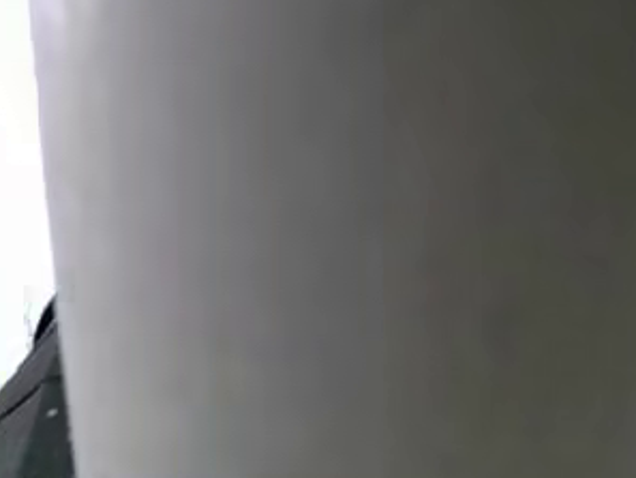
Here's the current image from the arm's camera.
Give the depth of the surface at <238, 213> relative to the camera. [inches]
1.9 in or so.

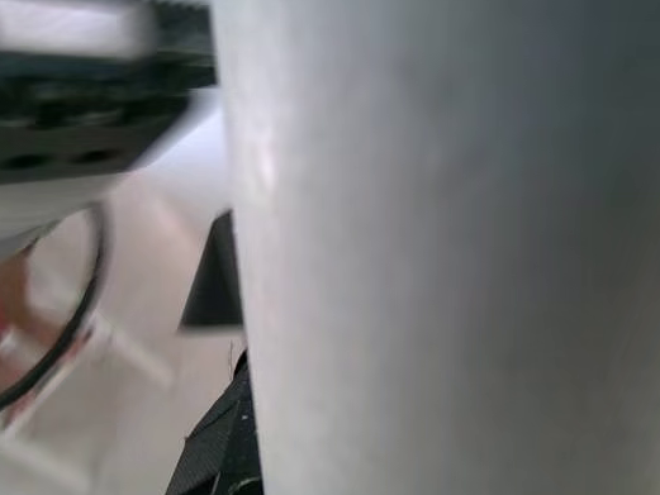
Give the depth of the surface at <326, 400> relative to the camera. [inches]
2.0 in or so.

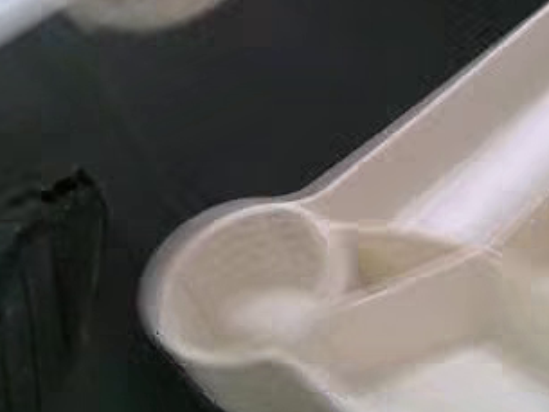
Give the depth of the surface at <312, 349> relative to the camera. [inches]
7.9 in or so.

